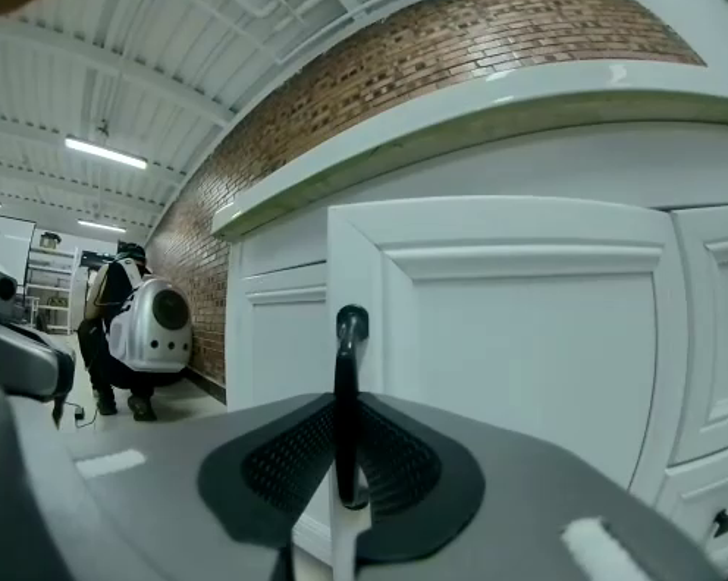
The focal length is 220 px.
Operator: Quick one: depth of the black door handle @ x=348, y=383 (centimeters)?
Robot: 10.3
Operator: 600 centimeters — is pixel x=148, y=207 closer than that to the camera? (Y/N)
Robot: Y
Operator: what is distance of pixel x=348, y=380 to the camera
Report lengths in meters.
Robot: 0.103
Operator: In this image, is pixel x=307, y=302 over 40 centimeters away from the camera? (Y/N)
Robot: N
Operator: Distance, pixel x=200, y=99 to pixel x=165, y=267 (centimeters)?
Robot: 247.1
